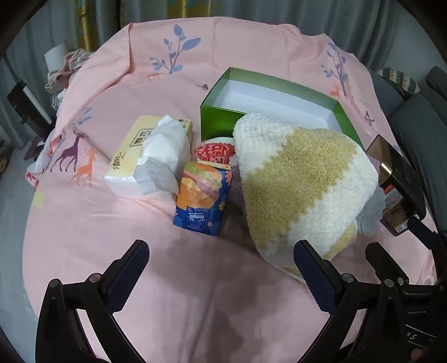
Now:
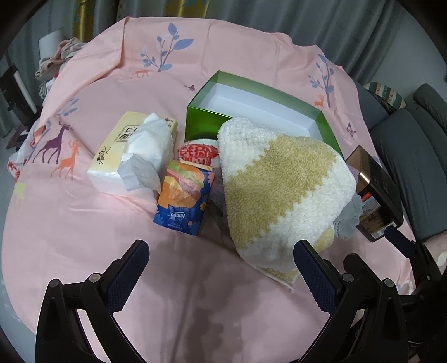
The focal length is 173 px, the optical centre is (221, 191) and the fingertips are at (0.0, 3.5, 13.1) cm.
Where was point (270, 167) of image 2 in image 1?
[289, 163]
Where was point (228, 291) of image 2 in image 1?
[249, 292]
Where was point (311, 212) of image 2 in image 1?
[333, 208]
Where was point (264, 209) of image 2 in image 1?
[284, 207]
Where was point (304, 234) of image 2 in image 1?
[326, 233]
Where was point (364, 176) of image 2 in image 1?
[385, 167]
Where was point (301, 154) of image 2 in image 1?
[320, 147]
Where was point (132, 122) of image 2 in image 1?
[146, 126]
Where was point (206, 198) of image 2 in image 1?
[224, 198]
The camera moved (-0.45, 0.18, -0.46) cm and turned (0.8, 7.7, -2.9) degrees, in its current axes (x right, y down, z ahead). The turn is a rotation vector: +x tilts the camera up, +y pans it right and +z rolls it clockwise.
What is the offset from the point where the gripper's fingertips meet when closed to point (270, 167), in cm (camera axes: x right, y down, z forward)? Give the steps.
Match in image 1: (289, 163)
Lens distortion: small
Corrected for the turn = (289, 163) rotated by (-0.8, -7.7, 2.9) degrees = (264, 169)
Parallax in x = 264 − 270 = -6 px, too small to triangulate
Depth by eye ≈ 15.2 cm
Right of the camera ≈ 4.5 cm
Down from the camera ≈ -2.1 cm
From the fingertips = (right, down, depth) − fingertips = (4.5, -2.1, 15.2) − (0.0, 3.5, 13.1) = (4.5, -5.6, 2.1) cm
Is that point where the fingertips would close? no
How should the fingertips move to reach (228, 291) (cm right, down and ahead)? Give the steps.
Match in image 1: (249, 292)
Lens distortion: too large to triangulate
Depth by eye ≈ 15.9 cm
Right of the camera ≈ 0.7 cm
Down from the camera ≈ 10.6 cm
From the fingertips = (right, down, depth) − fingertips = (0.7, 10.6, 15.9) − (0.0, 3.5, 13.1) = (0.7, 7.1, 2.8) cm
Is that point where the fingertips would close? no
